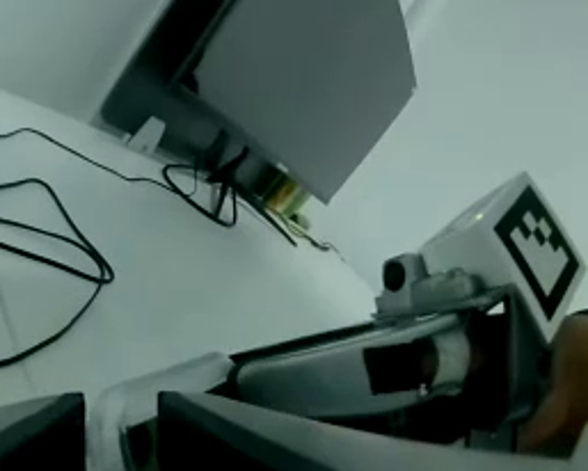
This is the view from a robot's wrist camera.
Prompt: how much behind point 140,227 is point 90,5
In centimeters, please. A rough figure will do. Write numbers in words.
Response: Nine centimetres

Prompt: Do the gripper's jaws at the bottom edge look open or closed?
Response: They look open, with a gap between them.

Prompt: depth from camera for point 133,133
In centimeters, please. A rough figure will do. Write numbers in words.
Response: Forty-six centimetres

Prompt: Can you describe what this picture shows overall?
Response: The view is tilted and shows a pale surface with loose black cables on the left and a large grey panel-like object near the top. On the right, a hand-held device carries a white block with a black-and-white square marker, and part of a hand shows at the edge. Dark gripper parts are visible along the bottom, and the whole image has a dim, greenish tint.

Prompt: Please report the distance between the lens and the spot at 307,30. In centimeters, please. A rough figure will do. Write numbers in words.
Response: Forty-five centimetres

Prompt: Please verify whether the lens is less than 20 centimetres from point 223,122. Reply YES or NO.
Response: NO

